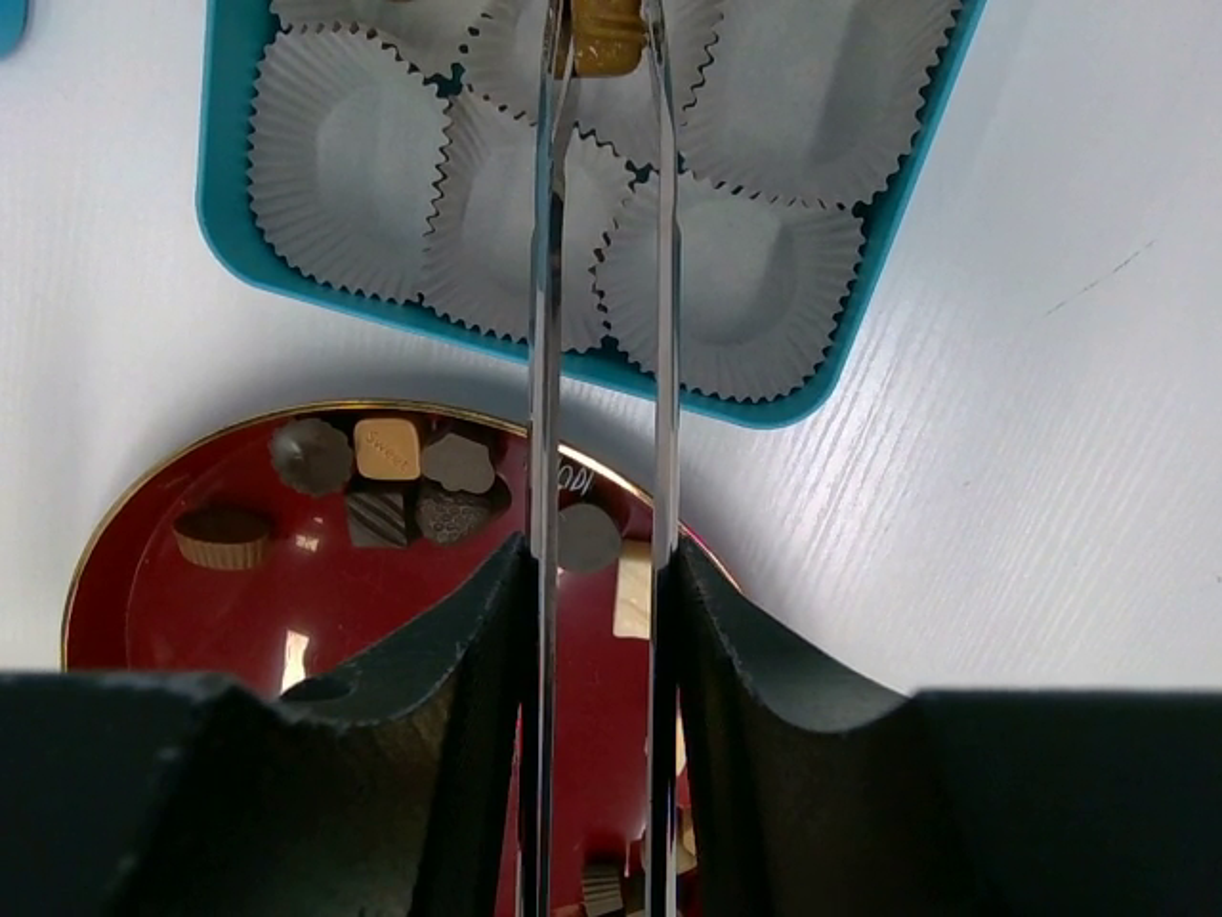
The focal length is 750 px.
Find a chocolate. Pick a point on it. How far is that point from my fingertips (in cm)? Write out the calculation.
Where the fingertips would meet: pixel (599, 548), depth ~ 14.9 cm
Chocolate: pixel (312, 453), depth ~ 26.4 cm
Ahead = object depth - fingertip depth = 26.4 - 14.9 = 11.5 cm
Right of the fingertips ~ -10.4 cm
Down from the fingertips ~ -1.9 cm
Total distance = sqrt(ahead**2 + right**2 + down**2) = sqrt(11.5**2 + (-10.4)**2 + (-1.9)**2) = 15.6 cm
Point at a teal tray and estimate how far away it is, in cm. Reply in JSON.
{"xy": [226, 125], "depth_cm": 20.4}
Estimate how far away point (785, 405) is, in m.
0.221
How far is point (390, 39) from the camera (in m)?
0.205
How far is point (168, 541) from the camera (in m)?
0.302
